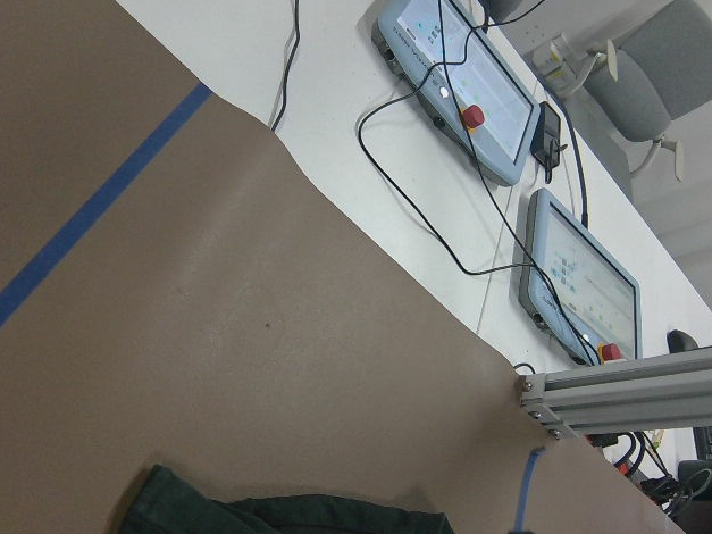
Say whether pixel column 257, row 327 is located less than 25in from the camera that shot this. Yes.
From the camera's point of view, how much farther is pixel column 400, row 390 than pixel column 312, row 459 (inches)? Just the number. 2.5
What's the range from the camera to pixel column 617, row 60 (inches)? Just the number. 77.0
Find the distance between pixel column 589, row 208 and the camera. [inches] Just the number. 38.4
What's the depth of pixel column 282, row 465 in this frame (inches)? Just the number. 12.4
How far away does pixel column 411, row 116 sit from the point where this was shot (inches)? Just the number. 27.3
